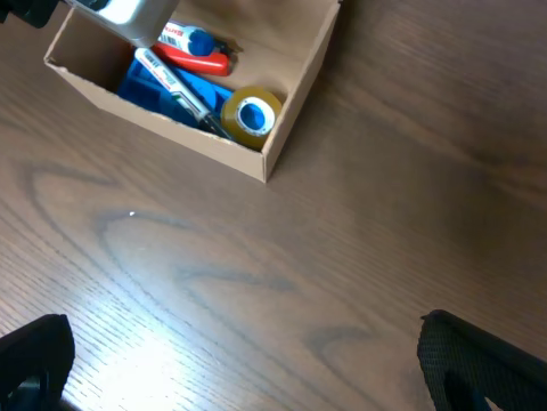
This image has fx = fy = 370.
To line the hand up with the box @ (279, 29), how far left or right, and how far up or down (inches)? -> 1.3 to the right, 3.0 up
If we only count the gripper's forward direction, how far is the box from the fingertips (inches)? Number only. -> 12.0
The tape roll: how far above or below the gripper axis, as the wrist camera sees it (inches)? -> 0.4 up
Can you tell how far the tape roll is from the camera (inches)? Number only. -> 13.2
